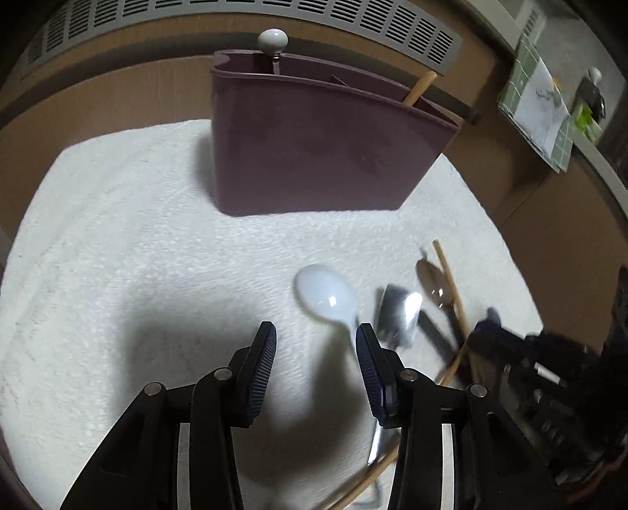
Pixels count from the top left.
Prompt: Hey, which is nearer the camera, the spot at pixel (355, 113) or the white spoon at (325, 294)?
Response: The spot at pixel (355, 113).

